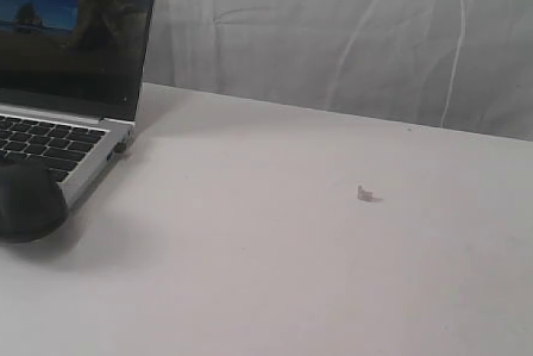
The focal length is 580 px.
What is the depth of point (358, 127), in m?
0.65
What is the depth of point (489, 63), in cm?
70.1
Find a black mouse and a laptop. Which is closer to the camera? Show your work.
Black mouse: at (16, 201), depth ≈ 40.8 cm
Laptop: at (16, 79), depth ≈ 57.7 cm
Depths: 40.8 < 57.7
Closer to the camera: black mouse
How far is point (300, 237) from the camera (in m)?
0.47
